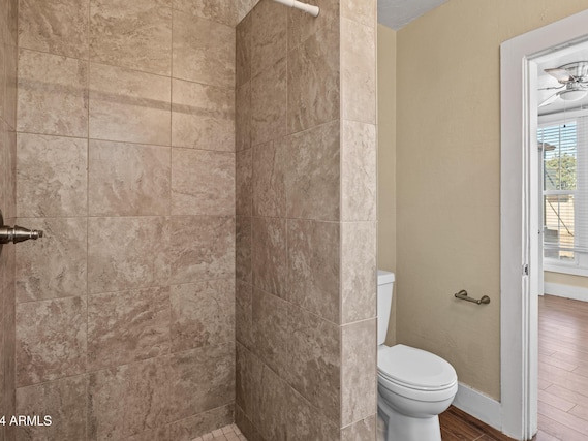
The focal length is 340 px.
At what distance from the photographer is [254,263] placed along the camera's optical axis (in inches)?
67.4

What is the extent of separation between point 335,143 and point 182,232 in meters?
0.98

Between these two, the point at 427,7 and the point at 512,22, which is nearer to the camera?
the point at 512,22

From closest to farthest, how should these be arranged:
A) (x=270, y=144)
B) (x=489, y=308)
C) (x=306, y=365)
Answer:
(x=306, y=365) < (x=270, y=144) < (x=489, y=308)

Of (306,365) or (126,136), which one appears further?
(126,136)

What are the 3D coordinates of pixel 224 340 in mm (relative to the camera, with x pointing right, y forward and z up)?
(-377, 1890, -655)

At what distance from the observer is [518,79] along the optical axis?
1.72 metres

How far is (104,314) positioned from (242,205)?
0.81 metres

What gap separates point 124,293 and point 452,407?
1976mm

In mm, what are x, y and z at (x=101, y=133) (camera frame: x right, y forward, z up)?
(-855, 1565, 387)

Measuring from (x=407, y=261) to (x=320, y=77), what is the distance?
156 cm

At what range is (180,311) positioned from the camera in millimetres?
1760

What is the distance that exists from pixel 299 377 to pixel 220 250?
80 centimetres

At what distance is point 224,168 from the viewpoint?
1.87m

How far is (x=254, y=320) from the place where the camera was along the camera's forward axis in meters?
1.71

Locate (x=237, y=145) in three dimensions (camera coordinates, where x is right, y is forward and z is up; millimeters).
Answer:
(-307, 1874, 409)

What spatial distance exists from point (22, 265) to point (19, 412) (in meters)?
0.60

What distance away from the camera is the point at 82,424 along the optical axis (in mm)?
1553

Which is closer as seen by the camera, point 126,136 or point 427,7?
point 126,136

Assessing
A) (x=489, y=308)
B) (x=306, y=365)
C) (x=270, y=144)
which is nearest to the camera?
(x=306, y=365)

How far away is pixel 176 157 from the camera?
173cm

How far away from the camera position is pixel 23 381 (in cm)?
144

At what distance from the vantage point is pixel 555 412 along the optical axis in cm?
200
